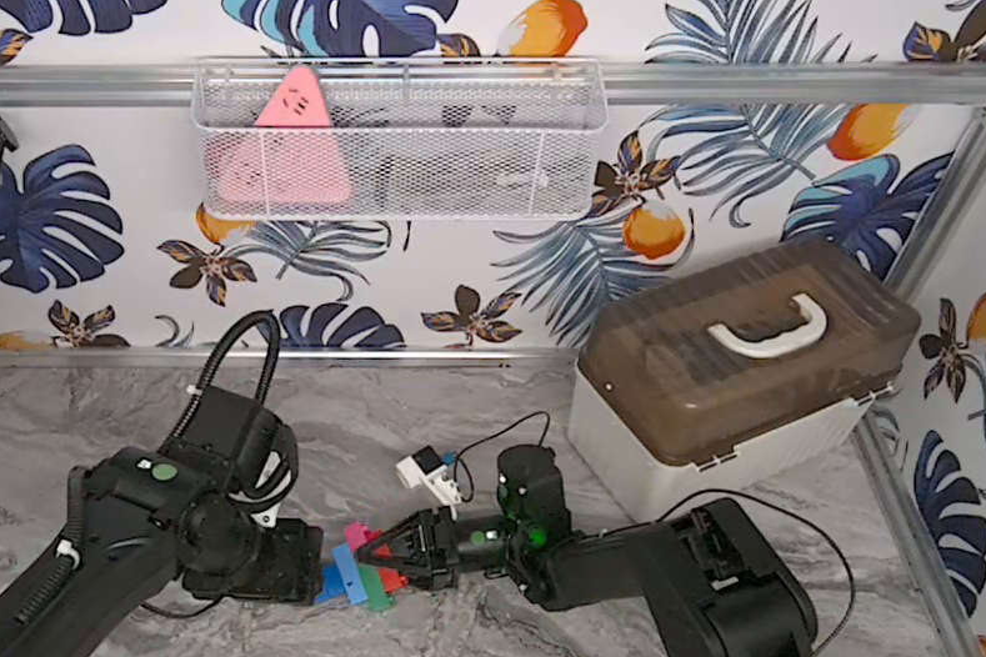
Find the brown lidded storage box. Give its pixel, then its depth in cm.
(796, 334), 96.7 cm
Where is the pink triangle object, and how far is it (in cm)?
(294, 154), 91.9 cm
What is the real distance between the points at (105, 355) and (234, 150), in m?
0.448
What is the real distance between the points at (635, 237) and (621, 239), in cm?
1.8
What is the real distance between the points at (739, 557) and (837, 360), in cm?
39.8
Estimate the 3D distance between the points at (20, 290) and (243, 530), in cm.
66.2
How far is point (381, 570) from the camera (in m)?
0.968
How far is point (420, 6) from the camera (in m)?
0.910
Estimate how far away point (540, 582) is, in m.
0.904
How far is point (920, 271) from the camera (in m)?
1.120
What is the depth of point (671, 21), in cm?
91.9
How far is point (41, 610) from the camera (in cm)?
50.7
